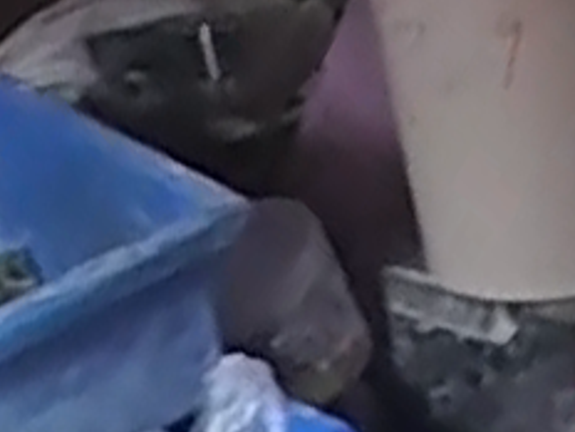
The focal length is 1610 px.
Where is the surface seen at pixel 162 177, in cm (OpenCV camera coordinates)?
(-4.1, -1.2, 54.0)

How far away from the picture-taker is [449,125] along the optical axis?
57.1cm

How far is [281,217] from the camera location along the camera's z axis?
60.2cm

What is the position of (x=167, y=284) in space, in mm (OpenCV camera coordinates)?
(-38, 22, 522)

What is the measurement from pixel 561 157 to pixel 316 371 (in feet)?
0.405

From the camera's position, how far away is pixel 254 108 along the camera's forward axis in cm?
75.8

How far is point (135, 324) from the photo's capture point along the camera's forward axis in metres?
0.522

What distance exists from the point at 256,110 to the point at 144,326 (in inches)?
9.90

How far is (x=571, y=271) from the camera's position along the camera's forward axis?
580 mm

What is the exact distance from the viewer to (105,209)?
58.0 cm

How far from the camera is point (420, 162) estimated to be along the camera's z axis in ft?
1.946

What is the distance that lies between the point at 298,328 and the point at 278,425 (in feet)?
0.235

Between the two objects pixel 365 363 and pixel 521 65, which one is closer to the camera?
pixel 521 65

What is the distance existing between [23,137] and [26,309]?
0.462ft

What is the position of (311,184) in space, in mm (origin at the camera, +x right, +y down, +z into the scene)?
(11, -15, 777)

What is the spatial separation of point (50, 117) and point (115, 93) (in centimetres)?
22.2

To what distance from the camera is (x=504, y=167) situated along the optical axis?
56.9 centimetres

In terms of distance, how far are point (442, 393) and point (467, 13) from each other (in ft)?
0.515

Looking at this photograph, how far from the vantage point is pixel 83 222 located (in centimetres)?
59.6
